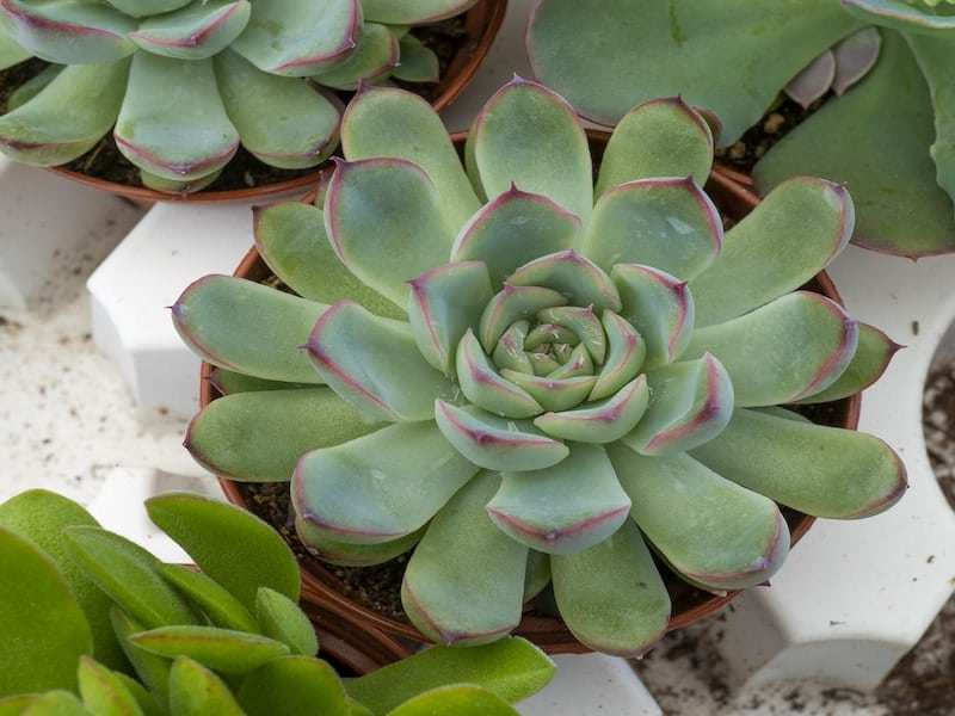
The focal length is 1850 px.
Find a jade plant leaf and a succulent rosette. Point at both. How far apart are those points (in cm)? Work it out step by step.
Jade plant leaf: at (221, 541), depth: about 26.4 cm
Succulent rosette: at (543, 364), depth: about 27.2 cm
Gap across the image: about 5.3 cm
Depth gap = 27.2 - 26.4 = 0.8 cm
Straight-line distance = sqrt(gap across the image^2 + depth gap^2) = sqrt(5.3^2 + 0.8^2) = 5.4 cm
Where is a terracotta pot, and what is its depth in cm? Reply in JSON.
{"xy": [538, 622], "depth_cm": 29.8}
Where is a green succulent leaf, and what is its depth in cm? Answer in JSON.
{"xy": [787, 475], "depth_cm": 28.0}
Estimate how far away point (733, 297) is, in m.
0.286
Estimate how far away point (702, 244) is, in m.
0.270
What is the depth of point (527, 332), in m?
0.274
